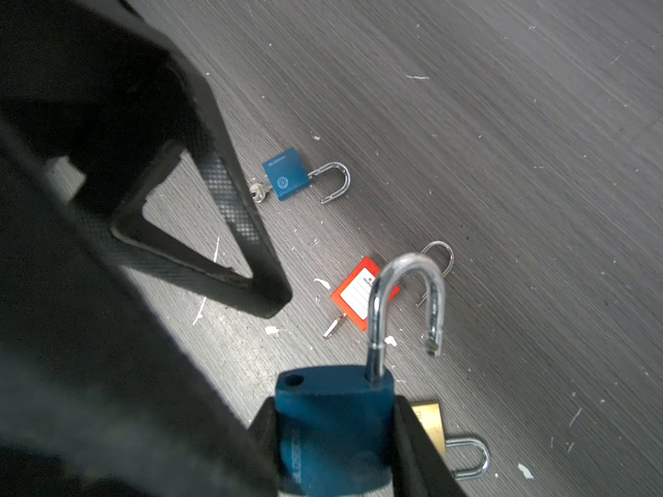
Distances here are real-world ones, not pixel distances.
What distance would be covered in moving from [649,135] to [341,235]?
0.295m

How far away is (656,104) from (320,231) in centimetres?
33.2

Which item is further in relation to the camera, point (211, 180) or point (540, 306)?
point (540, 306)

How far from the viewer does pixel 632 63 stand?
266 millimetres

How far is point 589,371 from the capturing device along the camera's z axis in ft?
0.733

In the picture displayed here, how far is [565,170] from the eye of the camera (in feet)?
0.832

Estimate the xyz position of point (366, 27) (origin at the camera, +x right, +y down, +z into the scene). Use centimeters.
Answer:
(3.7, -21.9, 29.7)

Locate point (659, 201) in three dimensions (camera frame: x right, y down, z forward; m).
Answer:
(0.289, -0.039, 0.242)

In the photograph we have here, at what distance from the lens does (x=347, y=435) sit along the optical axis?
0.076 metres

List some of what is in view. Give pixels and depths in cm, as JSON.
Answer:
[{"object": "blue padlock", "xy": [333, 425], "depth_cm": 7.8}]

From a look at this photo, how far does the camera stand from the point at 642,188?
245mm

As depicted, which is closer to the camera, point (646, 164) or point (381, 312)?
point (381, 312)

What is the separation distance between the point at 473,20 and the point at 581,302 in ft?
0.907

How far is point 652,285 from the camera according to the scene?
0.231 m

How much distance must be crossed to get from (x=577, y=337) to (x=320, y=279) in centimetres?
22.1

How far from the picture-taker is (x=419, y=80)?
28.1 centimetres

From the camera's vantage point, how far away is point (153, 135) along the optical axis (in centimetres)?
8.5

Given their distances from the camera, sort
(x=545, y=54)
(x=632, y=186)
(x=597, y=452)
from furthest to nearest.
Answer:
(x=545, y=54) → (x=632, y=186) → (x=597, y=452)
